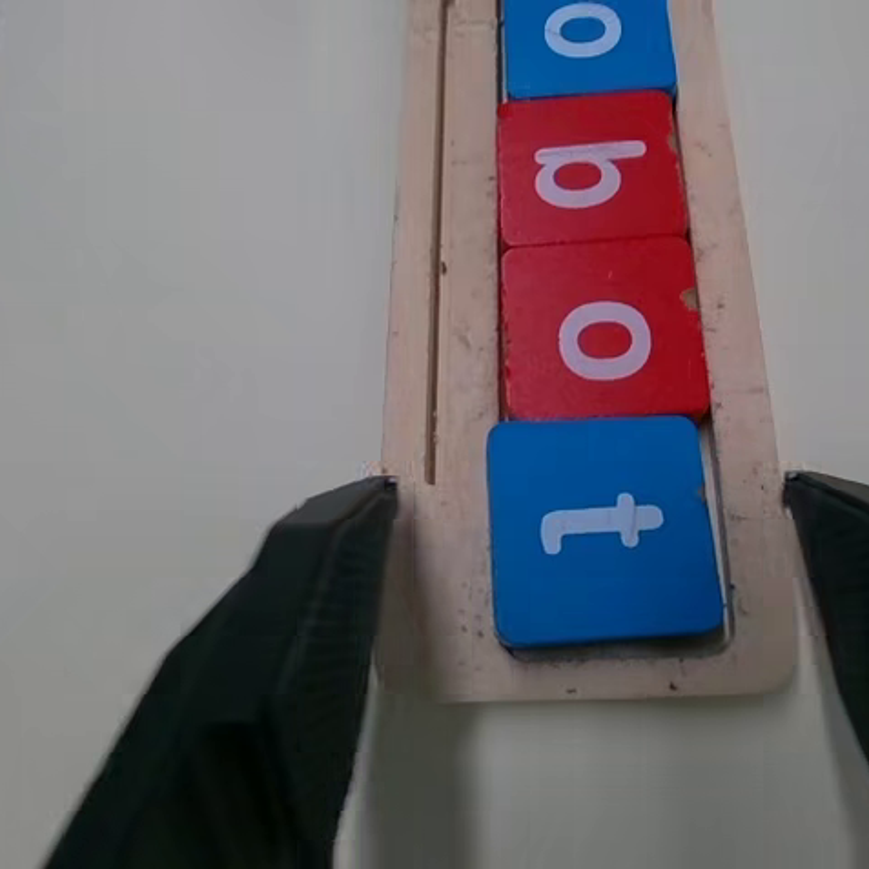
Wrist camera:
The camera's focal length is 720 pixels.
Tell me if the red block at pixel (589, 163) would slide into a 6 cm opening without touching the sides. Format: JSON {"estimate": true}
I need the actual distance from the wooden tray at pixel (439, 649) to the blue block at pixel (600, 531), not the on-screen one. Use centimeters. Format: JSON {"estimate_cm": 2.8}
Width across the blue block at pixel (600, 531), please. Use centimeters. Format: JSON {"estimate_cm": 2.8}
